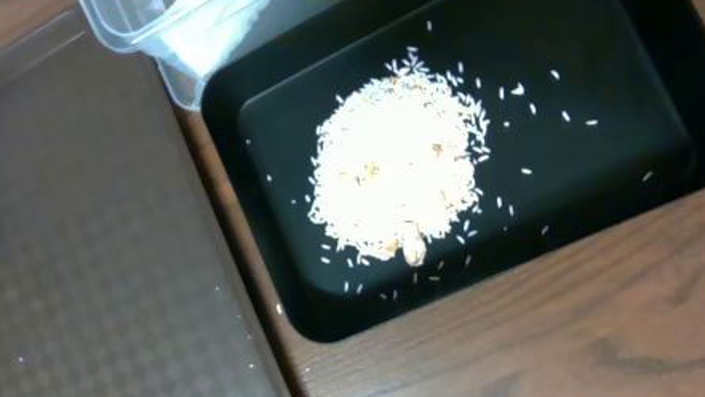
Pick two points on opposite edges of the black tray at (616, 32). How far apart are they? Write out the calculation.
Actual span ≈ 27.8 cm
Edge pixels: (244, 210), (698, 19)
Span in pixels = √((698 - 244)² + (210 - 19)²) = 493 px
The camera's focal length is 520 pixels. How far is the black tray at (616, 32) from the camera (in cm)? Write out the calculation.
Depth = focal length × actual span / span in pixels = 520 × 27.8 / 493 = 29.3 cm
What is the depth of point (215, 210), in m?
0.370
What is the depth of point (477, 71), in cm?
32.8
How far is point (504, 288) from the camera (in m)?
0.326
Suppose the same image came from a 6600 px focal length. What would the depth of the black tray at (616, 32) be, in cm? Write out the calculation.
Depth = focal length × actual span / span in pixels = 6600 × 27.8 / 493 = 372.2 cm
